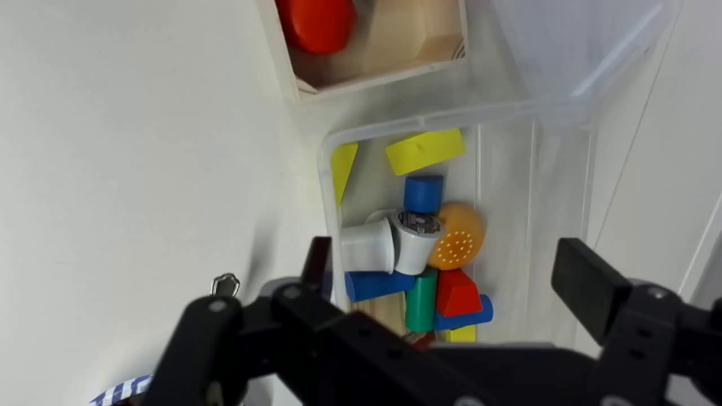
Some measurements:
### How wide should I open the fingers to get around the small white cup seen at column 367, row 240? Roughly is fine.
46 mm

